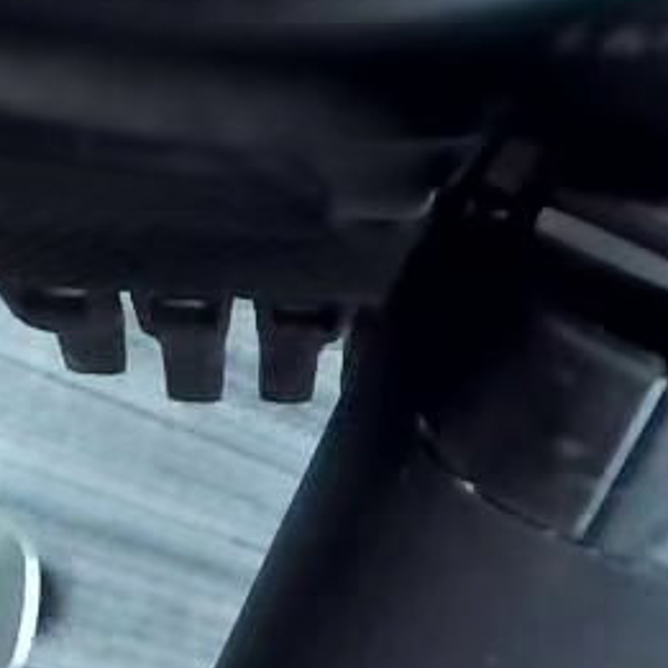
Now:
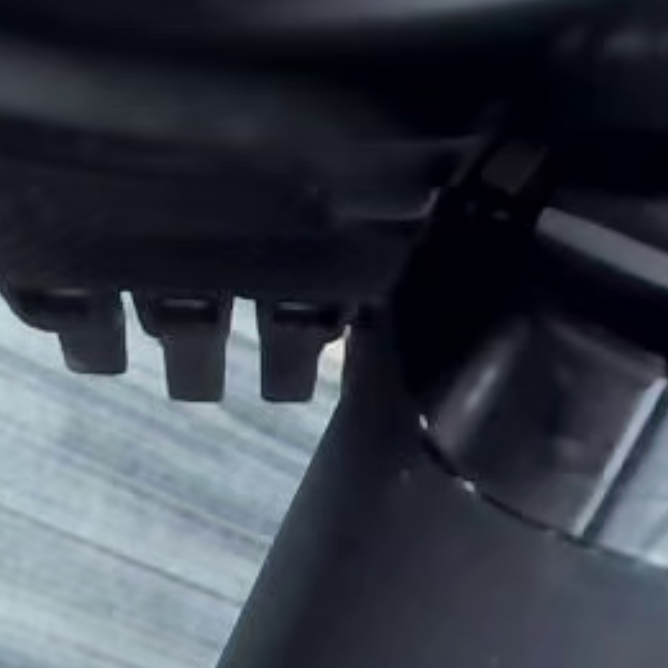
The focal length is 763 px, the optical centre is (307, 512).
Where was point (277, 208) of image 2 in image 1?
on the gripper
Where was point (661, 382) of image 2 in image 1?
on the gripper
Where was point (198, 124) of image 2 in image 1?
on the gripper
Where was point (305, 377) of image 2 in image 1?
on the gripper
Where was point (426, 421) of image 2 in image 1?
on the gripper
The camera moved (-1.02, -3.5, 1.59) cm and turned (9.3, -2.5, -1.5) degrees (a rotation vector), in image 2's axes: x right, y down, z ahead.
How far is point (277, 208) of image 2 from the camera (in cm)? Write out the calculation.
Match in image 1: it moves with the camera, so can't triangulate
Estimated depth ≈ 6.5 cm
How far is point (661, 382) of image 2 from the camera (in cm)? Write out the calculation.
Match in image 1: it moves with the camera, so can't triangulate
Estimated depth ≈ 4.2 cm
